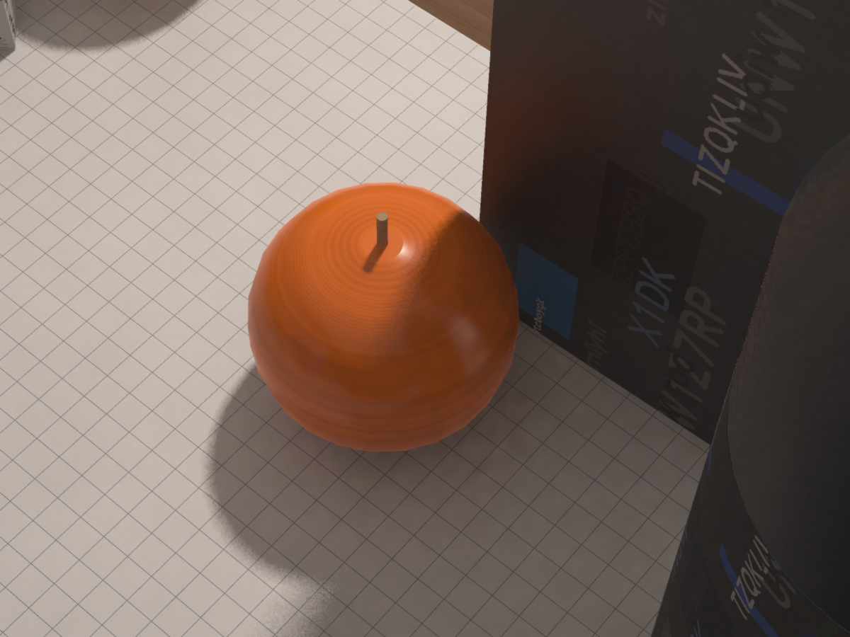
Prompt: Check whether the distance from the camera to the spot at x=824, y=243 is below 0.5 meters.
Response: Yes.

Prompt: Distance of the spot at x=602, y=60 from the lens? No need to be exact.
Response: 0.34 meters.

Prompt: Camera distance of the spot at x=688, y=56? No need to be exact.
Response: 0.32 meters.

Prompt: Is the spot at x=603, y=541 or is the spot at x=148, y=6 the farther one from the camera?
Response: The spot at x=148, y=6.

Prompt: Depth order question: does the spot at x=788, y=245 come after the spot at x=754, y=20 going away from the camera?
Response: No.

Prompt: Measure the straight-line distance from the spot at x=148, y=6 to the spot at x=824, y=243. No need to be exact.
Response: 0.33 meters.

